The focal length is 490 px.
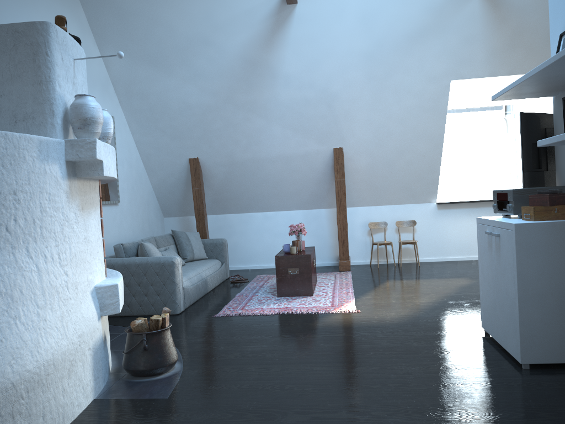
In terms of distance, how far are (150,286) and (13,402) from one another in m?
2.92

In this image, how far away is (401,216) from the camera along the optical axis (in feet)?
26.1

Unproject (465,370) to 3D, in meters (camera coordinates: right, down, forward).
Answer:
(1.16, 1.01, 3.11)

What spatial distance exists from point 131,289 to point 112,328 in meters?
0.53

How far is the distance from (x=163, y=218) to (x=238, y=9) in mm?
3871

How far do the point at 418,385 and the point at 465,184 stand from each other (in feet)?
72.2

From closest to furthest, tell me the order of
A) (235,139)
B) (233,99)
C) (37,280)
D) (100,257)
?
(37,280) < (100,257) < (233,99) < (235,139)

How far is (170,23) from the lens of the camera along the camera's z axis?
20.1 feet

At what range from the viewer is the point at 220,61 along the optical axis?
6.45 meters

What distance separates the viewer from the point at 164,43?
632 cm

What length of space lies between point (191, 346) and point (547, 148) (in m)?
3.26

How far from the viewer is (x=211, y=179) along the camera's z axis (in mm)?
7816

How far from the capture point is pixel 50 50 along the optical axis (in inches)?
116

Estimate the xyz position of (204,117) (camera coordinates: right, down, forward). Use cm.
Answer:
(-112, -136, 704)

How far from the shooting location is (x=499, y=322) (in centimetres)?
345

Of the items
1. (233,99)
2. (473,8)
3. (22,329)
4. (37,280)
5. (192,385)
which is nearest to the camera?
(22,329)

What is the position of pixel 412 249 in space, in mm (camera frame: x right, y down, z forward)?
(2124, 606, 7965)

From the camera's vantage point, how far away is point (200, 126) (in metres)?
7.14

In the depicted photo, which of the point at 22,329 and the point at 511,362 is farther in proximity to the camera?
the point at 511,362

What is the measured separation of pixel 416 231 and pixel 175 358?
5416 millimetres

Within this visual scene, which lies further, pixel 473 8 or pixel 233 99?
pixel 233 99

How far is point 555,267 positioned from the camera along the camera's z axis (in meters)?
3.02

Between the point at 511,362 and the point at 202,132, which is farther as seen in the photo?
the point at 202,132
